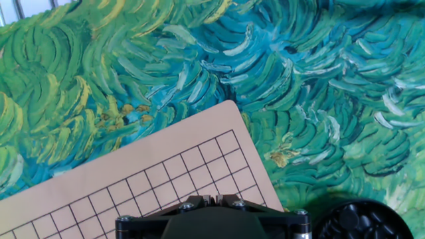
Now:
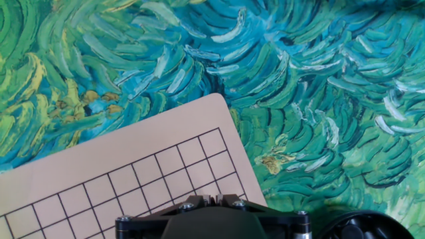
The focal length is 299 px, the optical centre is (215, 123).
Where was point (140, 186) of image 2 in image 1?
[170, 180]
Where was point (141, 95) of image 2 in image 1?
[167, 106]
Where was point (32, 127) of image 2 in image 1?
[84, 135]
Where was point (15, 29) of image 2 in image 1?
[65, 57]
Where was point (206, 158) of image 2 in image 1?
[223, 155]
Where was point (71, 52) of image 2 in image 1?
[109, 73]
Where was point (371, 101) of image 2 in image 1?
[370, 99]
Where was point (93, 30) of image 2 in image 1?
[126, 53]
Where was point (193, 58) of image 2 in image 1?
[208, 71]
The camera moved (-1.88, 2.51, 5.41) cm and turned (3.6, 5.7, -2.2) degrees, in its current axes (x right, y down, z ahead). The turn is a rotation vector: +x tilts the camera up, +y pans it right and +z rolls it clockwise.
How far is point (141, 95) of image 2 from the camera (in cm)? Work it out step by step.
In image 1: (167, 106)
Lens distortion: small
With the camera's turn undone = (167, 106) rotated by (-3.6, -5.7, 2.2) degrees = (136, 122)
Disparity in y = 122 − 95 = 27 px
Pixels from centre = 122 − 123 = -1 px
Depth = (focal length × move down − pixels from centre × move ahead) / disparity = (299 × 2.51 − (-1) × 5.41) / 27 = (750.49 − (-5.41)) / 27 = 755.9 / 27 = 28.0 cm
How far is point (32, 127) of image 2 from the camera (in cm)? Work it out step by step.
In image 1: (84, 135)
Lens distortion: small
With the camera's turn undone = (84, 135) rotated by (-3.6, -5.7, 2.2) degrees = (45, 149)
Disparity in y = 149 − 127 = 22 px
Pixels from centre = 149 − 123 = 26 px
Depth = (focal length × move down − pixels from centre × move ahead) / disparity = (299 × 2.51 − 26 × 5.41) / 22 = (750.49 − 140.66) / 22 = 609.83 / 22 = 27.7 cm
